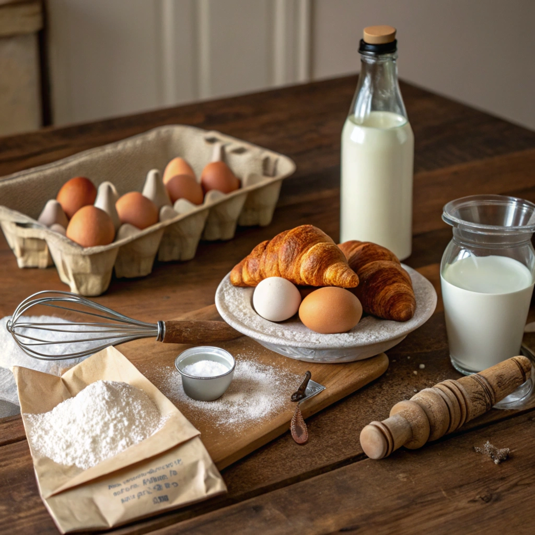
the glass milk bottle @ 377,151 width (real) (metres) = 0.075
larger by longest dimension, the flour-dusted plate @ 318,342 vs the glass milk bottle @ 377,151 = glass milk bottle
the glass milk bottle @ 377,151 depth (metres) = 1.077
